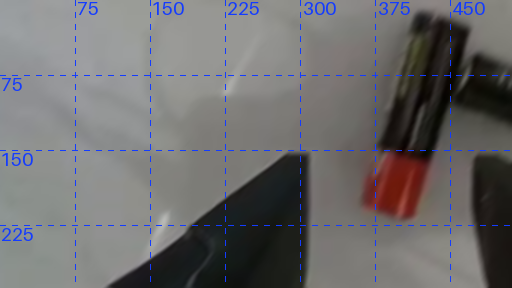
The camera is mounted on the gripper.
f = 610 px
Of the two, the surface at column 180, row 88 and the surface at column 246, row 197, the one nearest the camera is the surface at column 246, row 197.
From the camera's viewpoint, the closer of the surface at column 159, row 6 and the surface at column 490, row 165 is the surface at column 490, row 165.
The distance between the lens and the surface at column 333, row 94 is 15.5 centimeters.
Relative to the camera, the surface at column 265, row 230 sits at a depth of 7.5 centimeters.
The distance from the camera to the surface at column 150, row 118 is 16.6 centimeters.
